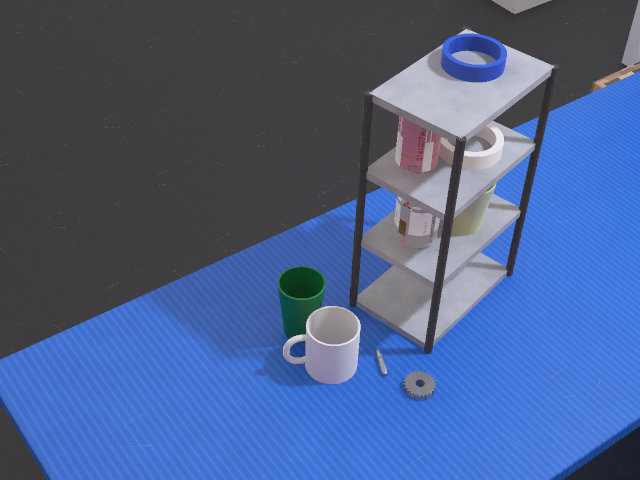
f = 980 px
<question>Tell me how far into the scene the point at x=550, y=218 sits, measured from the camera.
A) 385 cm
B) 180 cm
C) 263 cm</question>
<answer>B) 180 cm</answer>
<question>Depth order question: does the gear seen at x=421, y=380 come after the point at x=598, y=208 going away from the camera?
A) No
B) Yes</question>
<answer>A) No</answer>
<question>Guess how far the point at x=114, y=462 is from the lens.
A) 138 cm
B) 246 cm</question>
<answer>A) 138 cm</answer>
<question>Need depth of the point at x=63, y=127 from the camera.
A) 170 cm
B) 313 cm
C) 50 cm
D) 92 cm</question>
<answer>B) 313 cm</answer>
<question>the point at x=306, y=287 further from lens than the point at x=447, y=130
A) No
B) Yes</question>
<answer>B) Yes</answer>
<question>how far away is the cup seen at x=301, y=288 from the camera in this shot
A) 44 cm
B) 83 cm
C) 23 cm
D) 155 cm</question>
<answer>D) 155 cm</answer>
